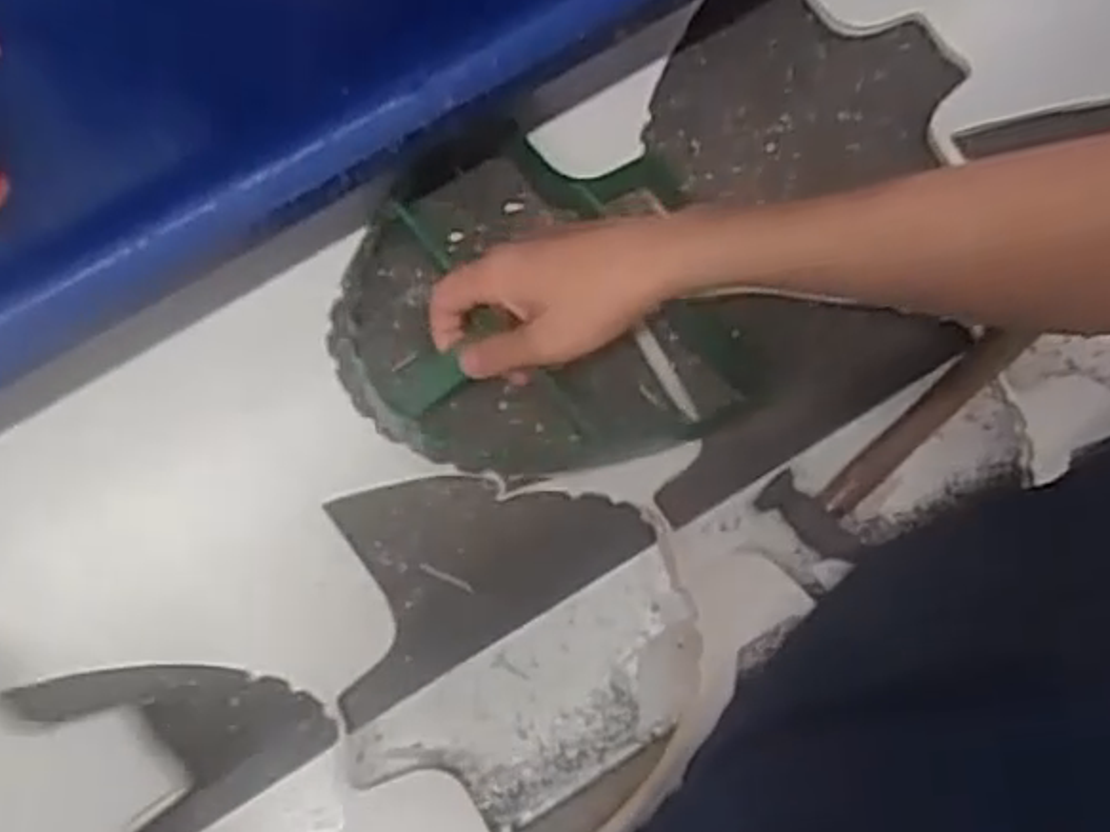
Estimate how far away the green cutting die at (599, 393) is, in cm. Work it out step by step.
Opposite edges: (328, 341), (745, 344)
Physical size ≈ 24.1 cm
Size in the image = √((745 - 328)² + (344 - 341)²) = 417 px
Focal length ≈ 1160 px
Distance from the camera = focal length × physical size / size in the image = 1160 × 24.1 / 417 = 67.0 cm
